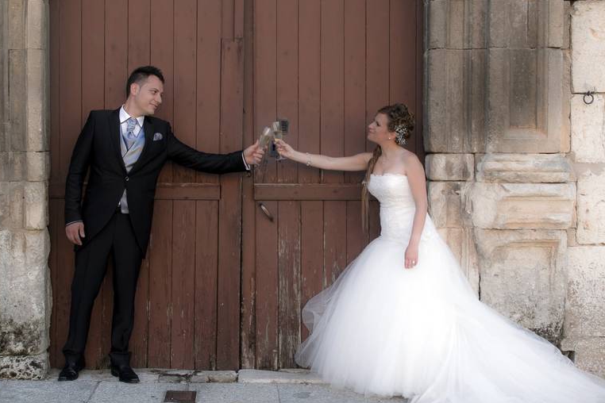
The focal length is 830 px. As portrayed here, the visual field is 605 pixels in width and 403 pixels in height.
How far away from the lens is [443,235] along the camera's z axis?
514 centimetres

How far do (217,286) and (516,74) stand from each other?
2.31 m

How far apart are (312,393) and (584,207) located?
2025 mm

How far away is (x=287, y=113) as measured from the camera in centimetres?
535

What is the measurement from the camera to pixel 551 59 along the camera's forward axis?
199 inches

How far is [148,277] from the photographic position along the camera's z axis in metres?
5.34

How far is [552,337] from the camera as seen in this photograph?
202 inches

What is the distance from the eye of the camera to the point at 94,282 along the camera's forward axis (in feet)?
16.6

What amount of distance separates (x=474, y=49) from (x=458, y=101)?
13.3 inches

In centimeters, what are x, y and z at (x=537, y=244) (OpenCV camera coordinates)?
(143, 26, 510)

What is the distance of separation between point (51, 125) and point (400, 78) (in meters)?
2.25

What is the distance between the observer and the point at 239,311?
5410mm

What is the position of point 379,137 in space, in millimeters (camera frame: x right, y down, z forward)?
(468, -386, 5027)

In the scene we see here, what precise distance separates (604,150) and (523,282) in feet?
3.17

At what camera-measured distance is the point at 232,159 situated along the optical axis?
514cm

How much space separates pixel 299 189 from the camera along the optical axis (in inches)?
211

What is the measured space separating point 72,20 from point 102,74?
0.39 meters

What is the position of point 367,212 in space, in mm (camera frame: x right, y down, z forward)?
(410, 68, 5276)
